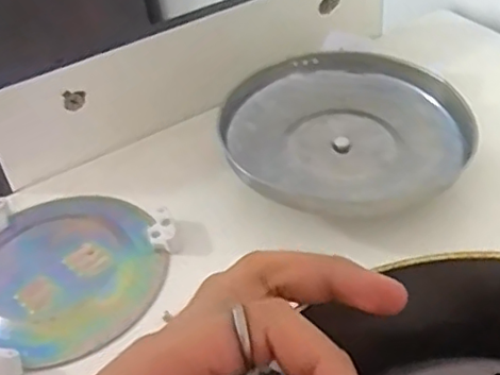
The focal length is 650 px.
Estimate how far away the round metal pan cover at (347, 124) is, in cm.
51.7
